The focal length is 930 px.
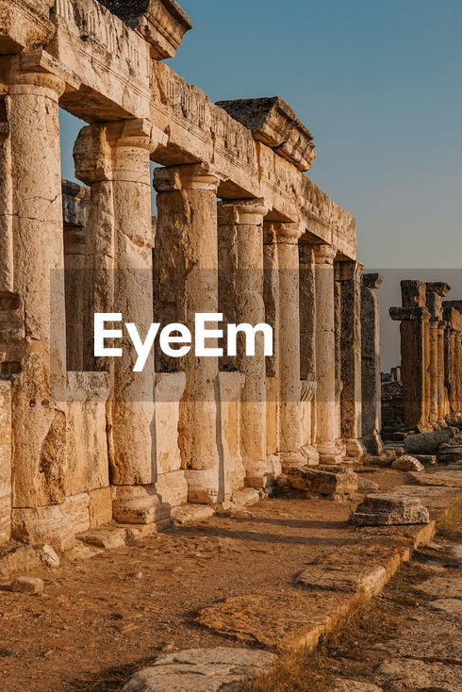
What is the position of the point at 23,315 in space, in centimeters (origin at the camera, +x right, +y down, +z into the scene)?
(-162, -24, 718)

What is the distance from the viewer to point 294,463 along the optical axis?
45.2 ft

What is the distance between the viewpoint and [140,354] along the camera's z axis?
903 centimetres

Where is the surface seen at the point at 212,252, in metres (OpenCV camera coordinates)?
(-0.22, -1.10, 10.89)

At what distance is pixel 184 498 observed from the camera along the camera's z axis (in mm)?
10275

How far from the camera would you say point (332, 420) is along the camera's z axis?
54.1 ft

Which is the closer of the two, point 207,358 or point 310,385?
point 207,358

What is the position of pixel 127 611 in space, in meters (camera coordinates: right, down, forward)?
(-0.63, 1.62, 5.69)

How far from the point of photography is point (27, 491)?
280 inches

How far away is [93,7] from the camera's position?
27.0 ft

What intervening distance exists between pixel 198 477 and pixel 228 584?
396 centimetres

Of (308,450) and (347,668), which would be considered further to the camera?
(308,450)

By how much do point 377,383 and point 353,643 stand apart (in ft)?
48.6

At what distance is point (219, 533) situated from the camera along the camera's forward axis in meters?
9.04

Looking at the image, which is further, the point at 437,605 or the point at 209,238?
the point at 209,238

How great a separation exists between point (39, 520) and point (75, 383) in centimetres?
138

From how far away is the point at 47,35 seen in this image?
739 cm

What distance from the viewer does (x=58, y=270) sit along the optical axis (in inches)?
296

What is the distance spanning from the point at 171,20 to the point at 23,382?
4.48 meters

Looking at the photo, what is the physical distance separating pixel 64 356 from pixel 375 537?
3.18 m

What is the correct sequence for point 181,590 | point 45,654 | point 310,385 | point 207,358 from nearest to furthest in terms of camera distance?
point 45,654 < point 181,590 < point 207,358 < point 310,385

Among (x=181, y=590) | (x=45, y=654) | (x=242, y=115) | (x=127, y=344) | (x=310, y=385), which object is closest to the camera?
(x=45, y=654)

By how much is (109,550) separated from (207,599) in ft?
6.25
